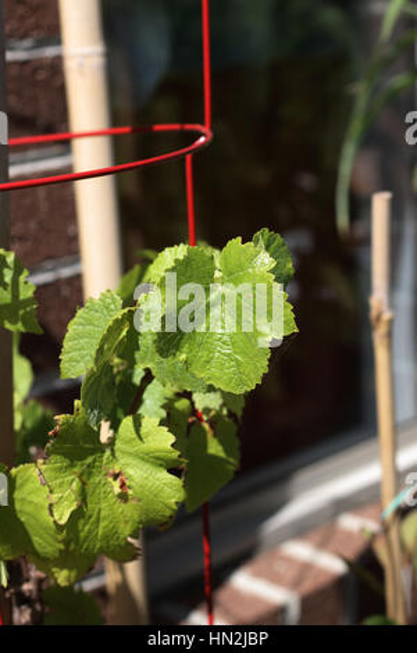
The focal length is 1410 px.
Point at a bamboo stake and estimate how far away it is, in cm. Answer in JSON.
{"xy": [387, 402], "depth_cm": 116.5}
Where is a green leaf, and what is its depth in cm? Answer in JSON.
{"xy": [110, 484], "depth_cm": 84.5}
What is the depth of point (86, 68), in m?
1.115
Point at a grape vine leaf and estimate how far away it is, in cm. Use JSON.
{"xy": [223, 342], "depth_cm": 78.8}
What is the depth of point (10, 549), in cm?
85.7
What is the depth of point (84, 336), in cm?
83.1
